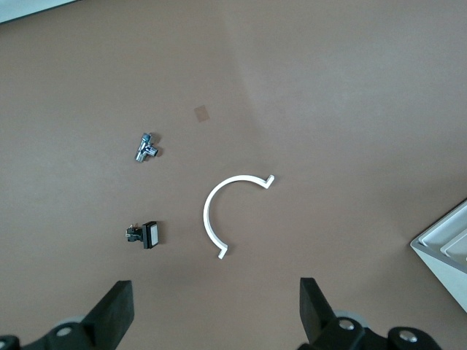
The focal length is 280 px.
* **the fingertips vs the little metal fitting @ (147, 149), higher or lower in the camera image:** Lower
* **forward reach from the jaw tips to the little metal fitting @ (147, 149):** 409 millimetres
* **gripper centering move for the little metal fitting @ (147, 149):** Left 168 millimetres and up 83 millimetres
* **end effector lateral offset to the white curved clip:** Right 68 millimetres
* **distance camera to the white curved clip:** 561 millimetres
